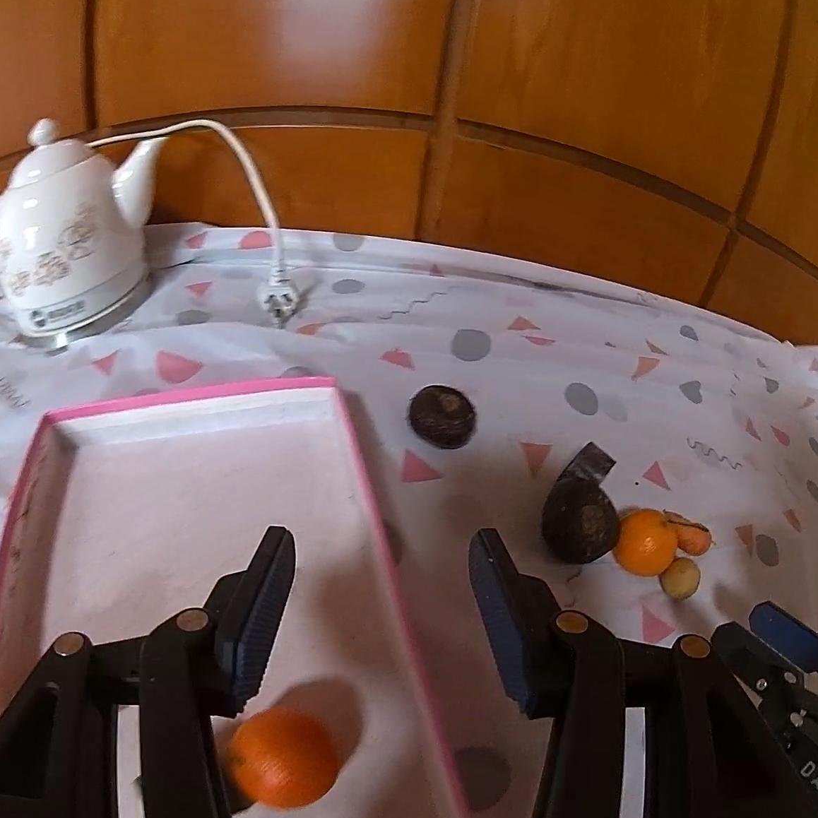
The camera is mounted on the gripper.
camera-frame move from the dark round beet at pixel (440, 415) to the pink tray at pixel (145, 498): 0.164m to the left, 0.045m down and 0.046m back
Vertical direction in the photo, the pink tray at pixel (145, 498) to the white electric kettle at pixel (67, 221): up.
If the dark round beet were picked up and set down at the orange at pixel (644, 549), it would have traveled across the image to the right.
The translation of the white electric kettle at pixel (67, 221) that puts it where the orange at pixel (644, 549) is, in camera coordinates, is 0.394m to the right, 0.229m down and 0.048m back.
